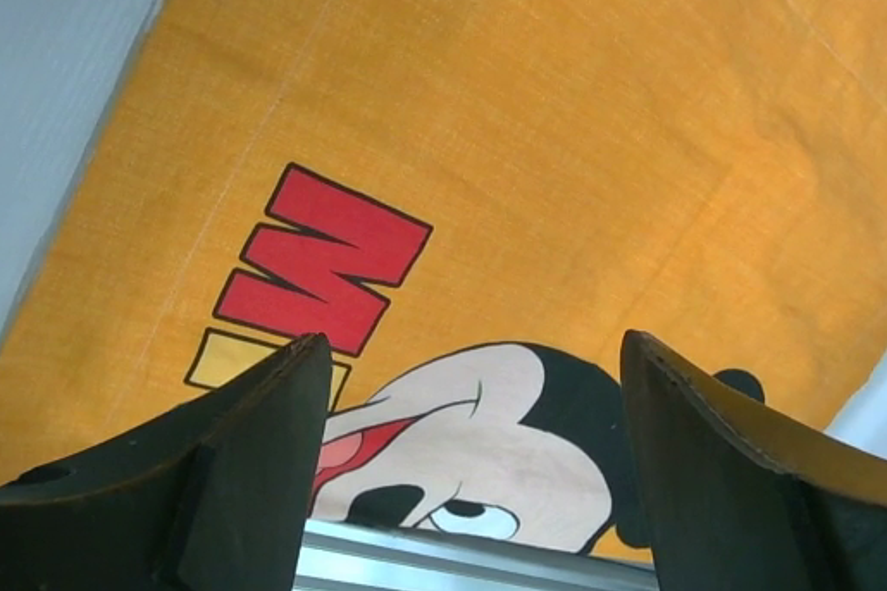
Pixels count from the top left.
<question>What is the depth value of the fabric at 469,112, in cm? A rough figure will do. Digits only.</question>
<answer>30</answer>
